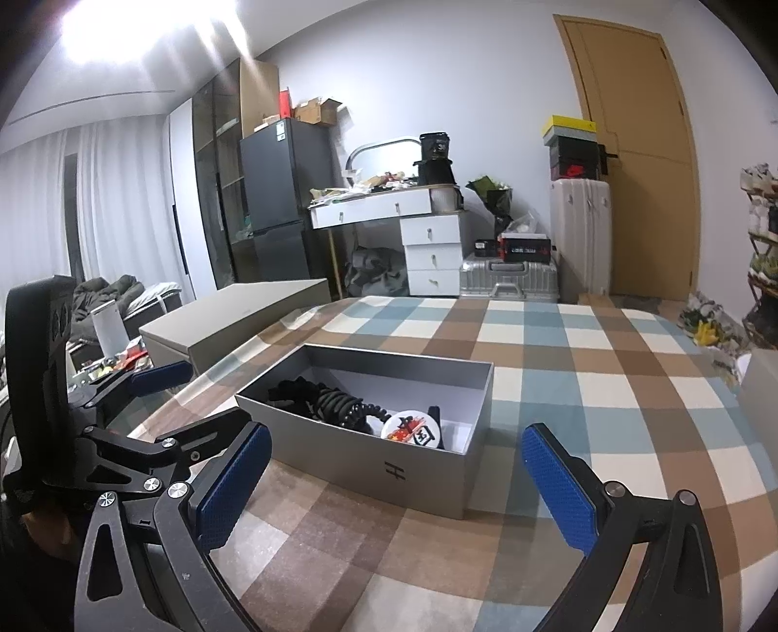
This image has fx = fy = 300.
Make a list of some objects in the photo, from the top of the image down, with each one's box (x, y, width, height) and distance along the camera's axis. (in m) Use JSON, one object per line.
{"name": "cardboard box", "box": [295, 99, 46, 27], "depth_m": 1.722}
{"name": "cardboard box", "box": [542, 115, 55, 22], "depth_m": 1.082}
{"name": "black refrigerator", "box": [240, 119, 96, 168], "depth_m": 1.649}
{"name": "cardboard box", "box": [543, 125, 55, 21], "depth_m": 1.125}
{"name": "silver suitcase", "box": [550, 179, 62, 124], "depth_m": 1.188}
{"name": "cardboard box", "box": [499, 232, 52, 33], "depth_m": 1.240}
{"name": "silver suitcase", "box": [460, 254, 99, 49], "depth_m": 1.347}
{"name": "cardboard box", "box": [140, 279, 190, 96], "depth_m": 0.436}
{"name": "gray box lid", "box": [140, 279, 187, 73], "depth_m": 0.486}
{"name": "gray open box", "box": [236, 344, 258, 175], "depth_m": 0.151}
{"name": "black coiled cable", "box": [268, 377, 122, 57], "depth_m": 0.222}
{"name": "white round tape roll", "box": [381, 410, 60, 38], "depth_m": 0.213}

